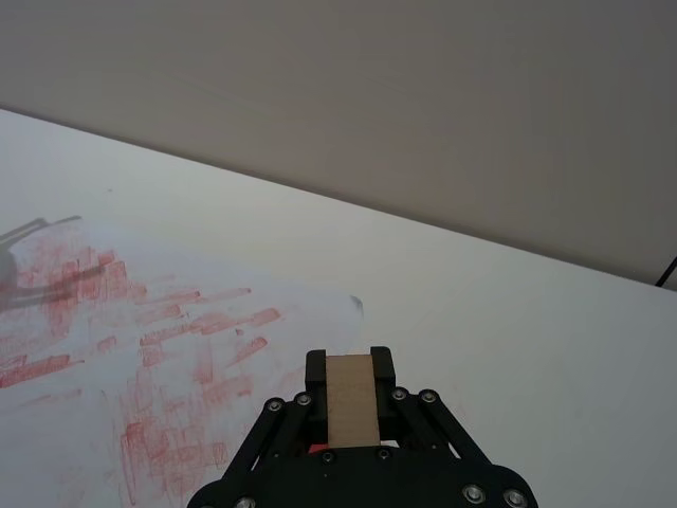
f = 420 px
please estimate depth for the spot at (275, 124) approx. 0.408 m
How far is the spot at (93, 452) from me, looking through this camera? approx. 0.229 m
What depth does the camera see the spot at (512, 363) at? approx. 0.281 m
